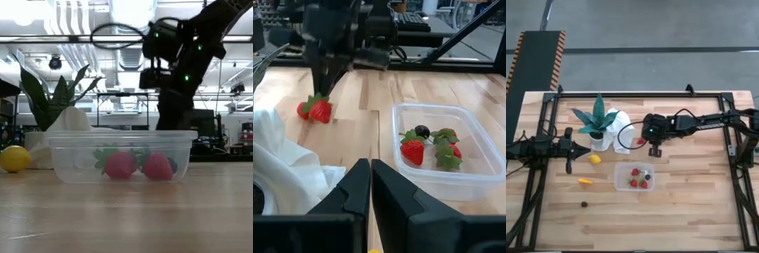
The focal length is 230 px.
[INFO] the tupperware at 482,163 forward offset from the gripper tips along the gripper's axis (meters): 0.172
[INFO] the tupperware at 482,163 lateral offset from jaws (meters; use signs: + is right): +0.167
